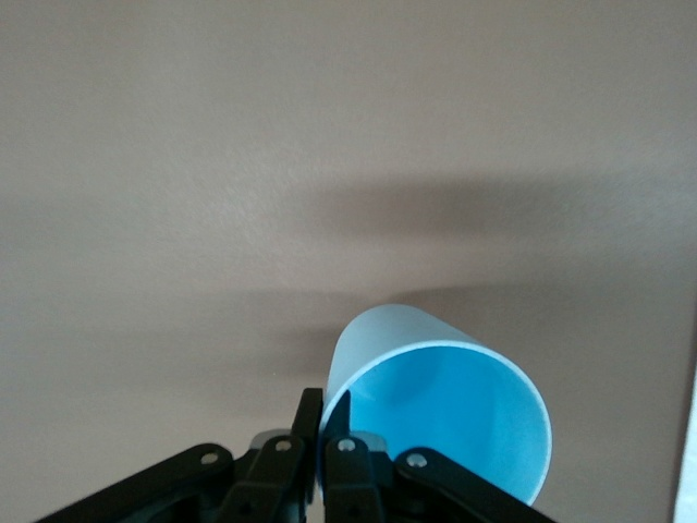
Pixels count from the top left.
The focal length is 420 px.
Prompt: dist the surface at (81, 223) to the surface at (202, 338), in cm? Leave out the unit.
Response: 9.7

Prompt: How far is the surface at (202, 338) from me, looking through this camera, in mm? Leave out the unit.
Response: 251

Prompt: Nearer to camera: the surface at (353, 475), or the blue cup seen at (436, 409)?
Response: surface at (353, 475)

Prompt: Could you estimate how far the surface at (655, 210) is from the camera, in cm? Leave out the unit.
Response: 22.9

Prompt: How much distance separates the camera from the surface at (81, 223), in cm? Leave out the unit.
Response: 24.5

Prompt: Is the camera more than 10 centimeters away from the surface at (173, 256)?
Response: yes

